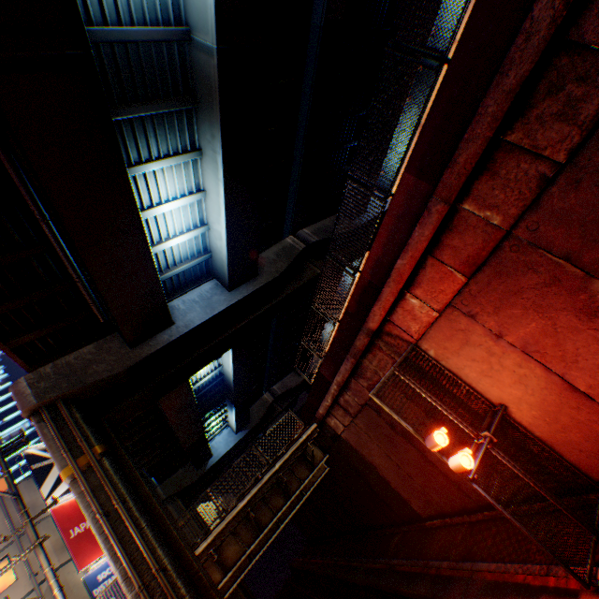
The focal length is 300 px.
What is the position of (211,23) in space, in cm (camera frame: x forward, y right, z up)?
(820, -240, 755)

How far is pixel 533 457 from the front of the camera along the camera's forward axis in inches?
261

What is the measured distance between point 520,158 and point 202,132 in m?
10.2

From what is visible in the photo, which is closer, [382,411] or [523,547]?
[523,547]

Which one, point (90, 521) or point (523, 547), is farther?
point (90, 521)

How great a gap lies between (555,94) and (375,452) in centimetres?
1278

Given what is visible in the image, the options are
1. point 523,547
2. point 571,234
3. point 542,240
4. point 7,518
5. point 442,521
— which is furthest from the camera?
point 7,518

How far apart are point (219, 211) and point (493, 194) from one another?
10.5 m

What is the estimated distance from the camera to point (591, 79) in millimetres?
3799

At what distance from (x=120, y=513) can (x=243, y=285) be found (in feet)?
35.6

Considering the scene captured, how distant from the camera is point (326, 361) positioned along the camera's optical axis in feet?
40.2

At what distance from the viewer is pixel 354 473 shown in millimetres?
15547

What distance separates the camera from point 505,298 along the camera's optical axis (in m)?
5.89

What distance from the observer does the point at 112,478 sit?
10.9m

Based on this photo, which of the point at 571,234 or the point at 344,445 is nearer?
the point at 571,234

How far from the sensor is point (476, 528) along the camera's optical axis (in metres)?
9.47

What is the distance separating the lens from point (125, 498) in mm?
10500

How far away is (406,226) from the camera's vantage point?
6.80m

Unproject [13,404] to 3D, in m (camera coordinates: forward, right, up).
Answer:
(47.16, -45.02, -16.58)

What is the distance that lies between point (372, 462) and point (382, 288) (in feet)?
31.5

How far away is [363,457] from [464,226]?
1189cm

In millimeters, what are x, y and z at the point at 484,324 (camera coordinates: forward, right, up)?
(6469, 3992, -536)

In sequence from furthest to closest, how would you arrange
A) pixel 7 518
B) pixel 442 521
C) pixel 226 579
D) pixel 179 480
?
pixel 179 480 → pixel 7 518 → pixel 226 579 → pixel 442 521
